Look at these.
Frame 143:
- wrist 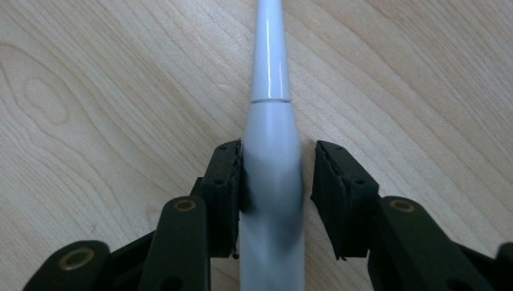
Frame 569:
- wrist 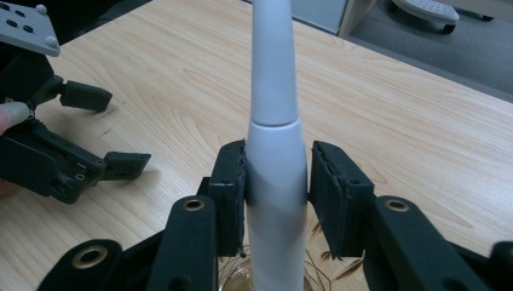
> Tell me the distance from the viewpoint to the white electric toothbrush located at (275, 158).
8.5 centimetres.
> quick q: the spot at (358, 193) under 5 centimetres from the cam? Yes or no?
No.
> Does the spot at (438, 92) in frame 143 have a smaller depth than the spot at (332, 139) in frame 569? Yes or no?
Yes.
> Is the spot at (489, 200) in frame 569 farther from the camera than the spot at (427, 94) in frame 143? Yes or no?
Yes.
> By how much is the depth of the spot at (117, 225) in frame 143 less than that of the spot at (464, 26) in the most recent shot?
132.8 centimetres.
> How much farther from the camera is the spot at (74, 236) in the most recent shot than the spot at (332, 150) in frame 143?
11.5 centimetres.
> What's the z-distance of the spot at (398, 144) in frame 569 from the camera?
26.1 centimetres.
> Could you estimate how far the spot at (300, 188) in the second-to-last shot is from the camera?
8.7 centimetres.
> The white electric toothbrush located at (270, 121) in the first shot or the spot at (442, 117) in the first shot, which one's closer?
The white electric toothbrush located at (270, 121) in the first shot.
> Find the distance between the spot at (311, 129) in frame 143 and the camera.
11.2 centimetres.
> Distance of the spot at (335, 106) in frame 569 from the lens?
29.0 centimetres.
